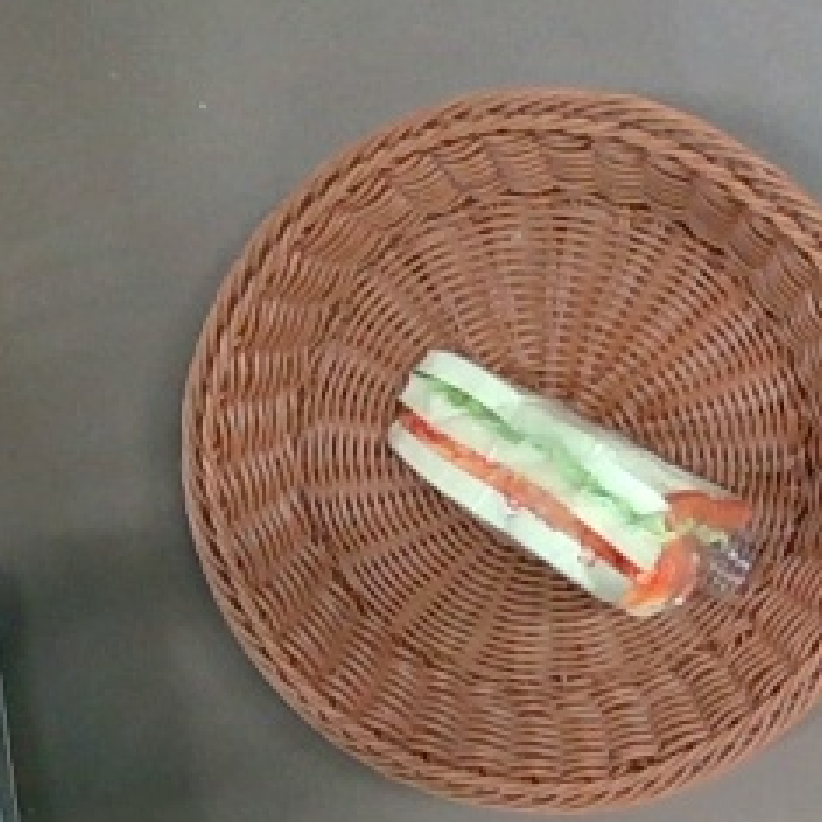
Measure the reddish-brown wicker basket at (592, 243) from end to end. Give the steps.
True span ≈ 29.0 cm
Edges: (297, 197), (809, 709)
Apparent span = sqrt((809 - 297)^2 + (709 - 197)^2) = 724 px
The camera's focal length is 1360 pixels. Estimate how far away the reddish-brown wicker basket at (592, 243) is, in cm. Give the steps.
Depth = focal length * true span / apparent span = 1360 * 29.0 / 724 = 54.5 cm
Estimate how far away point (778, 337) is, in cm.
56.4
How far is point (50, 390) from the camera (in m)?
0.594
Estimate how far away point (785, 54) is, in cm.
55.0
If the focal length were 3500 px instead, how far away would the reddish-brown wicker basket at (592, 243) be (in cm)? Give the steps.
Depth = focal length * true span / apparent span = 3500 * 29.0 / 724 = 140.2 cm
